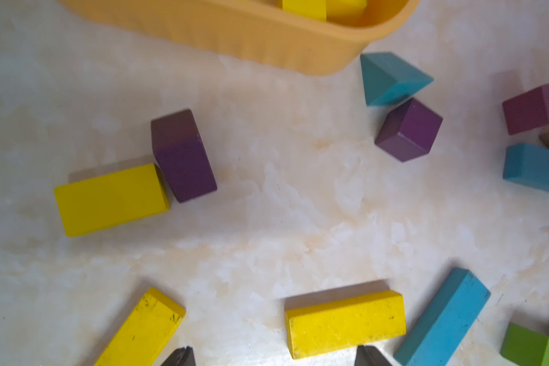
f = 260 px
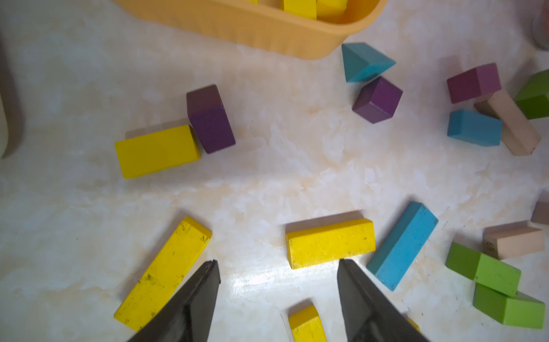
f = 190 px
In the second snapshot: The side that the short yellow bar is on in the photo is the left.
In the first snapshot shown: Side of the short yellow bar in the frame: left.
